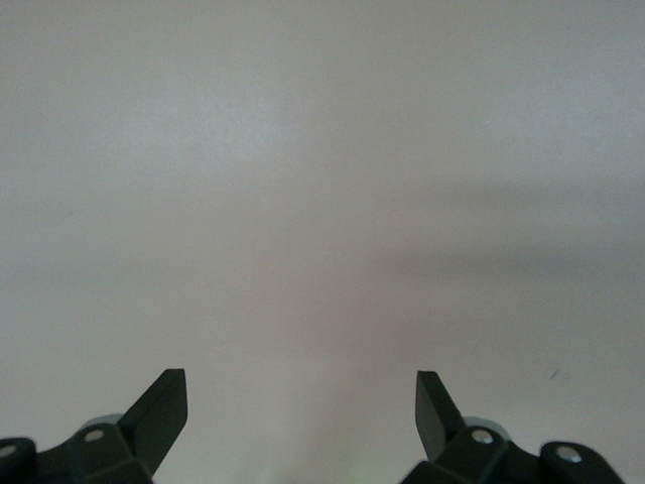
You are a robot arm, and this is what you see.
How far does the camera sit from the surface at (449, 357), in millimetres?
594 millimetres.
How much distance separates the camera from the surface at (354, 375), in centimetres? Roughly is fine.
61 centimetres.
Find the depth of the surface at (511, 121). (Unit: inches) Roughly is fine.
20 inches.
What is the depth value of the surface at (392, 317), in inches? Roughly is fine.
23 inches.
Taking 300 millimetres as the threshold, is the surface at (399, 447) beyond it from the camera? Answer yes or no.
Yes.
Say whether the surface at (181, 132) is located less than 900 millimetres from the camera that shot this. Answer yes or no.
Yes.
